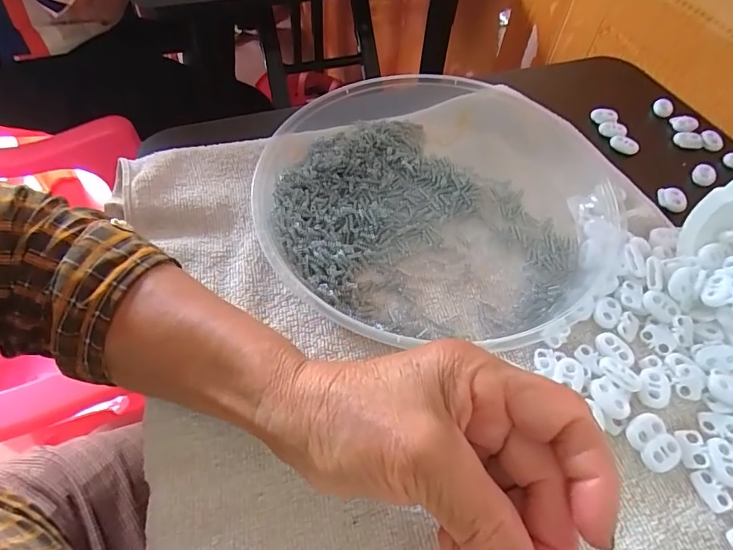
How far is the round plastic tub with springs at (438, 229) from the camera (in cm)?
33.0
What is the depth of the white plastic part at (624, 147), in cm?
39.6
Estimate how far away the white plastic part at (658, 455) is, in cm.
23.5
